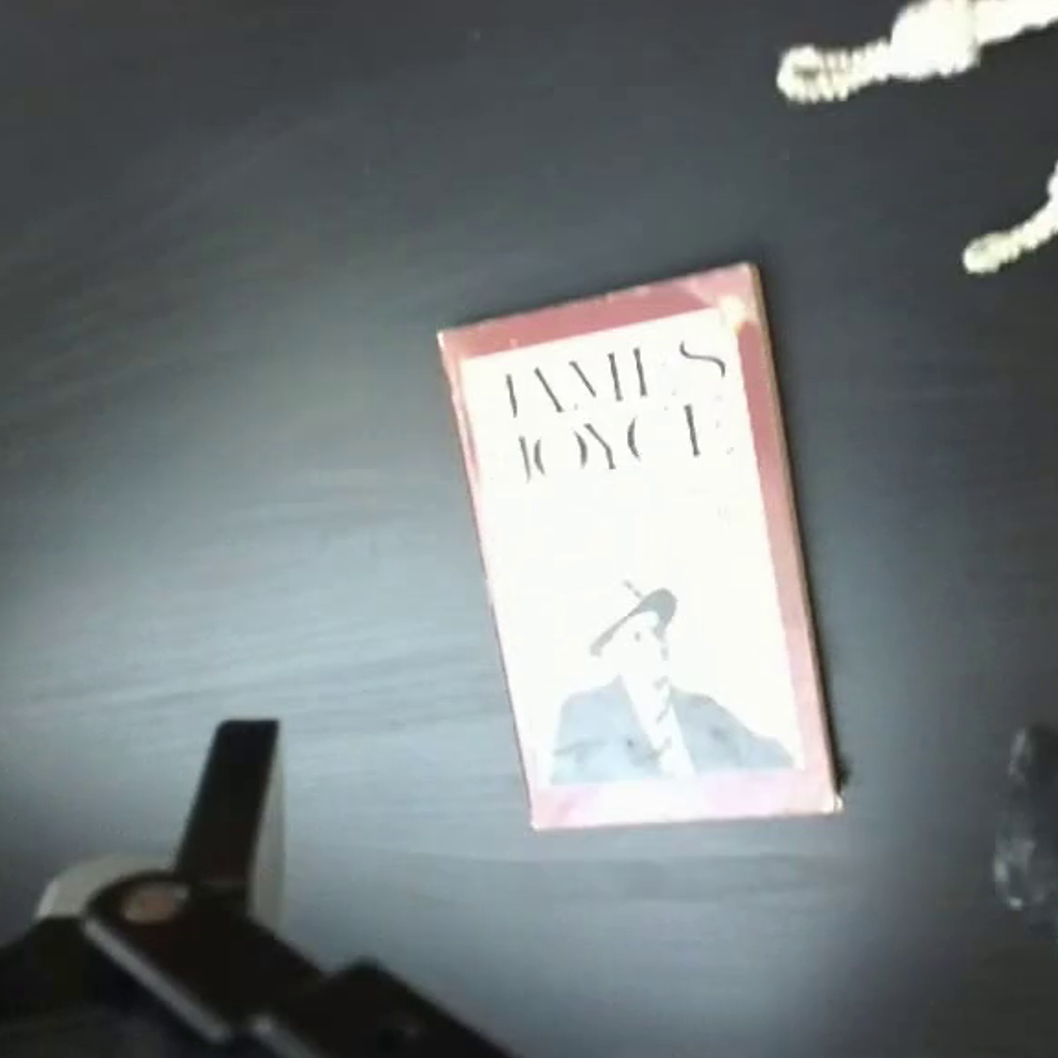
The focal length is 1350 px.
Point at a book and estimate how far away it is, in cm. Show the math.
Position in the image: (609, 389)
Edges: (596, 298), (697, 820)
Apparent size = √((697 - 596)² + (820 - 298)²) = 532 px
Actual size ≈ 18.5 cm
Distance from the camera = focal length × actual size / apparent size = 1350 × 18.5 / 532 = 46.9 cm
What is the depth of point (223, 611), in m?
0.533
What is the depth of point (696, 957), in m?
0.496
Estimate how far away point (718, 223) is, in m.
0.431
